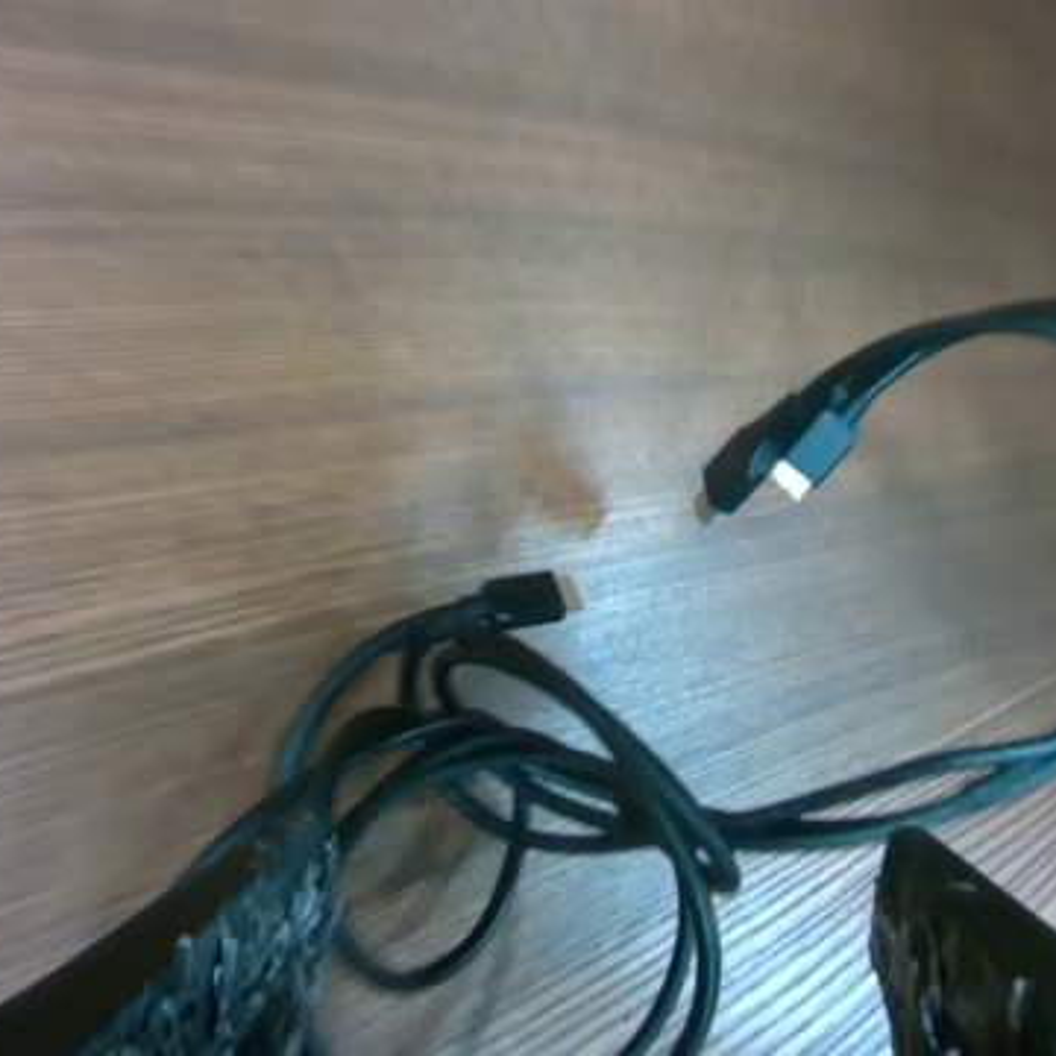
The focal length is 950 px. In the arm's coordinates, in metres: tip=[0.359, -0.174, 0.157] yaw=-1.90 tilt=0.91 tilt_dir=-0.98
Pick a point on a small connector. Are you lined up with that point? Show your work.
Small connector: pixel (793, 444)
Where the gripper would land if lowered vertically: (170, 788)
Gap right in the picture ≈ 0.142 m
Gap up in the picture ≈ 0.097 m
Picture right, in the arm's axes = (cos(yaw), sin(yaw)) = (cos(-1.90), sin(-1.90)) = (-0.323, -0.946)
Picture up, in the arm's axes = (-sin(yaw), cos(yaw)) = (0.946, -0.323)
Move = gap right × picture right + gap up × picture up = 0.142 × (-0.323, -0.946) + 0.097 × (0.946, -0.323) = (0.046, -0.166) m
New position = tip + move = (0.359, -0.174) + (0.046, -0.166) = (0.405, -0.340) m
Distance to move = √(0.046² + (-0.166)²) = 0.172 m
Lined up (within 0.02 m)? 0.172 ≥ 0.02, so no
